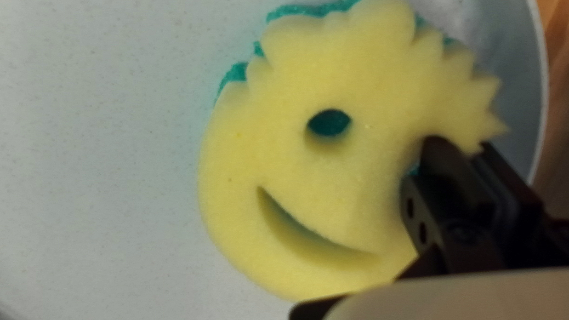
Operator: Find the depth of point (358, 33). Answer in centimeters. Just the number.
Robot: 13.6
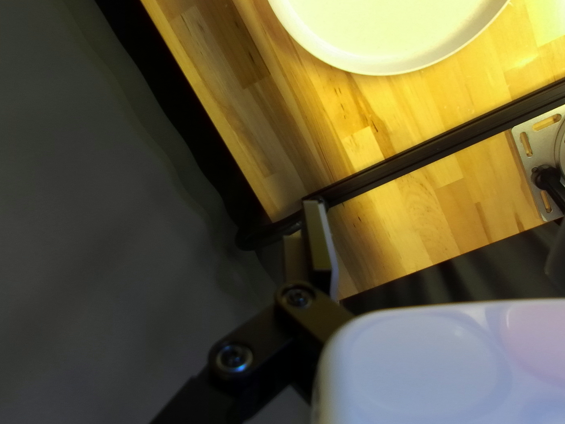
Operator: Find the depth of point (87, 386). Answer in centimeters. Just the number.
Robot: 30.9
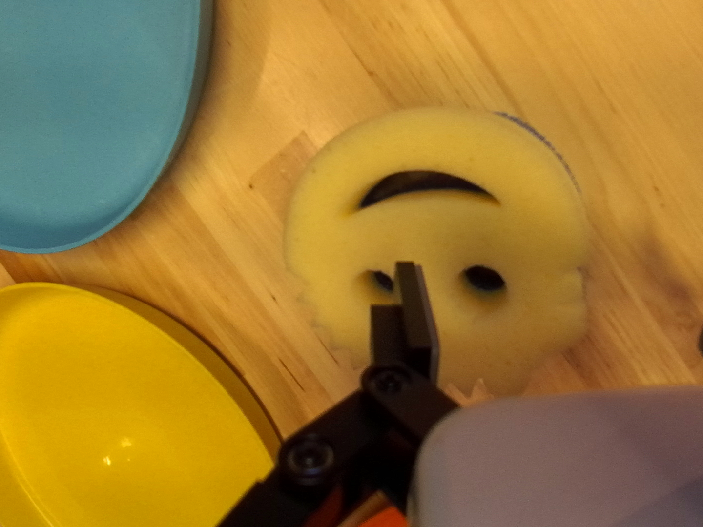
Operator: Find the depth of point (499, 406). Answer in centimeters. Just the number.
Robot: 7.7
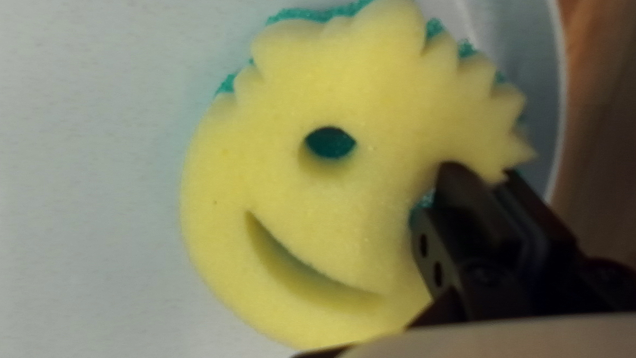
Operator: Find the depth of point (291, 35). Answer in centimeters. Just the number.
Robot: 14.0
